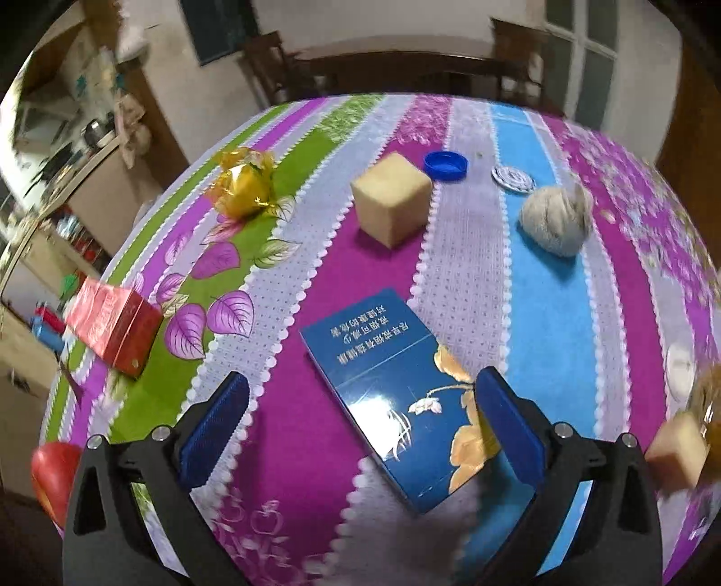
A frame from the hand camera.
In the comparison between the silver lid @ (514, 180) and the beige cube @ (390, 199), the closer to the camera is the beige cube.
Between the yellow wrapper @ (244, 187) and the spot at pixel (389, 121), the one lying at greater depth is the spot at pixel (389, 121).
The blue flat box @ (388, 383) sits eleven centimetres from the camera.
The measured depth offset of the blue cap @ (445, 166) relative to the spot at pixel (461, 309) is seven centimetres.
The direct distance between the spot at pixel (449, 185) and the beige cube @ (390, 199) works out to nine centimetres.
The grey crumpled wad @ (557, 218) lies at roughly thirteen centimetres from the camera.
